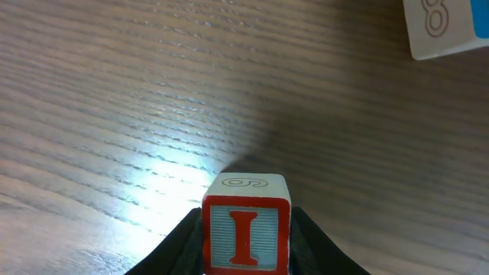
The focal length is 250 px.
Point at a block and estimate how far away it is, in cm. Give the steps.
Position in the image: (247, 208)
Edge pixels: (202, 223), (289, 223)
Span in pixels = 289 - 202 = 87 px
True span ≈ 2.8 cm
Depth = focal length * true span / span in pixels = 250 * 2.8 / 87 = 8.0 cm
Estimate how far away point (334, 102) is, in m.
0.11
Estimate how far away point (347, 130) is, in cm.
10.7
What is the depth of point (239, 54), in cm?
10.7
